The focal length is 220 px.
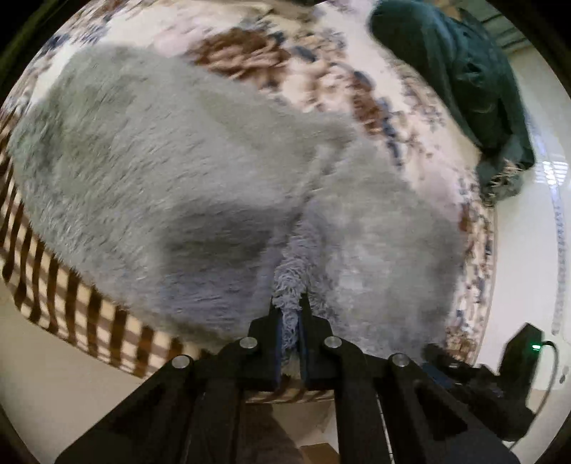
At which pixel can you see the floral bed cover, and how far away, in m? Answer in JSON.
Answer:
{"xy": [332, 71], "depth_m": 0.290}

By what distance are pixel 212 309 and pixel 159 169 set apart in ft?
0.441

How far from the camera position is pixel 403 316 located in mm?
249

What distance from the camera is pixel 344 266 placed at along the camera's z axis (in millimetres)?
231

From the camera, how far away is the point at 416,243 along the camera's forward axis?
28.3 cm

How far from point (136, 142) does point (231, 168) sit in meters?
0.100

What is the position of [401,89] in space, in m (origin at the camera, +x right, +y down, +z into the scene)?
(0.266, -0.355, 0.367)

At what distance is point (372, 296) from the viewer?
24.3 cm

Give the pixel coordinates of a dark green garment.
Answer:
(464, 79)

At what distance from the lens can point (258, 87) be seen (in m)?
0.231

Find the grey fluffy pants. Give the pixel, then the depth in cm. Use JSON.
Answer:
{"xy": [171, 171], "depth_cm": 17.2}

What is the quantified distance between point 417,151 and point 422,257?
8.68 inches

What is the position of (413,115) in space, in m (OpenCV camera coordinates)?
(0.281, -0.281, 0.368)

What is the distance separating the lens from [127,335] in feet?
0.510

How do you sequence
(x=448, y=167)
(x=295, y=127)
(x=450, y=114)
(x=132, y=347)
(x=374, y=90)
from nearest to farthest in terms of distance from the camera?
(x=132, y=347) → (x=295, y=127) → (x=374, y=90) → (x=448, y=167) → (x=450, y=114)

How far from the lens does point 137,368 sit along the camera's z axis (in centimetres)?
16.0

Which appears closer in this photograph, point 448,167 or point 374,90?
point 374,90

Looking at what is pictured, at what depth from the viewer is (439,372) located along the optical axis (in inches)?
5.18

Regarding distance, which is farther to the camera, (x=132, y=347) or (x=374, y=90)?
(x=374, y=90)

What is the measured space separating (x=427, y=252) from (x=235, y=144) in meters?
0.307
